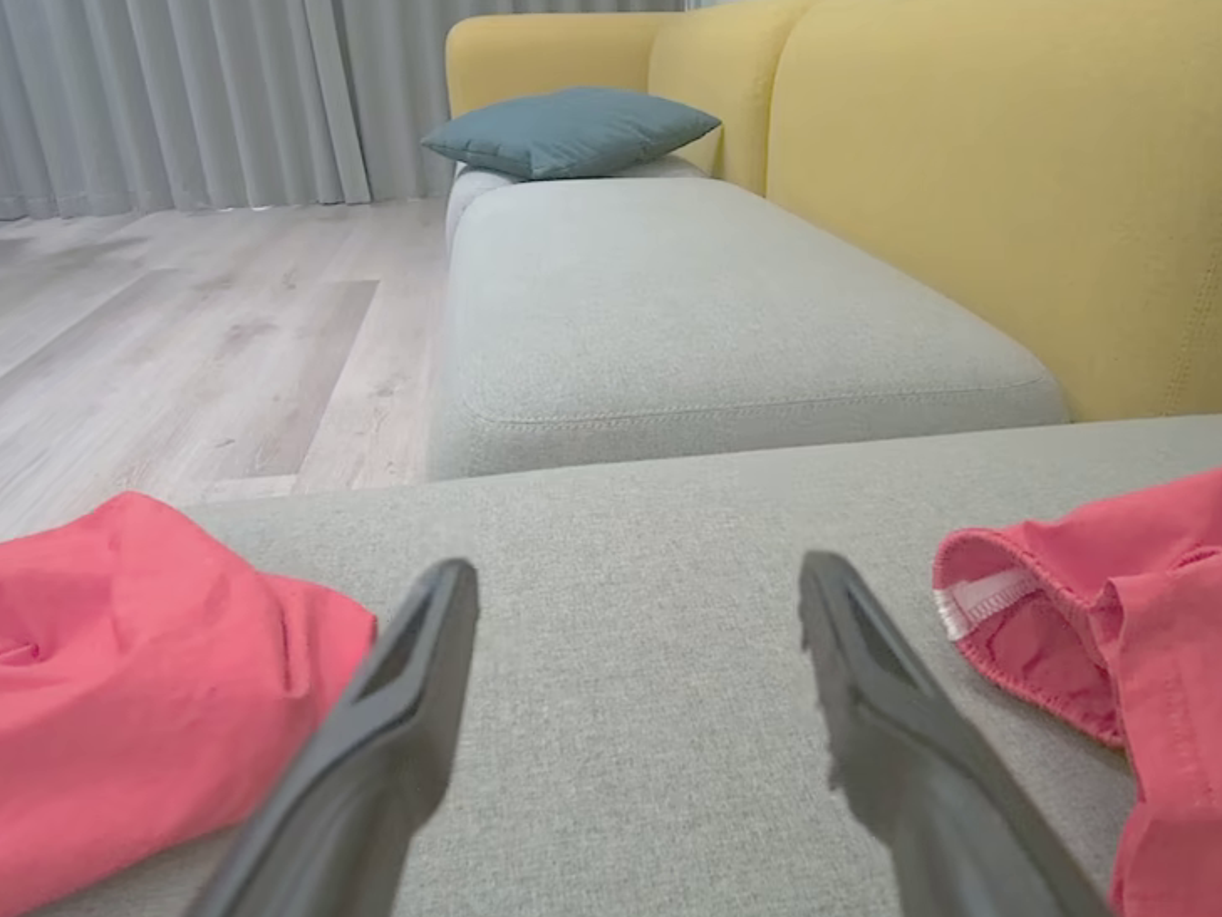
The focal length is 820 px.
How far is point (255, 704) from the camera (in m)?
0.248
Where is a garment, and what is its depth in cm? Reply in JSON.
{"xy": [56, 711], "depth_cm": 23.7}
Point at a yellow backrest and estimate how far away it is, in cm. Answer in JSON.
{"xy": [1180, 145], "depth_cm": 63.5}
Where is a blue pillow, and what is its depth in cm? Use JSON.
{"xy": [577, 133], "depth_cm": 163.4}
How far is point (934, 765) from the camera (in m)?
0.074
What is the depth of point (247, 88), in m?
3.267
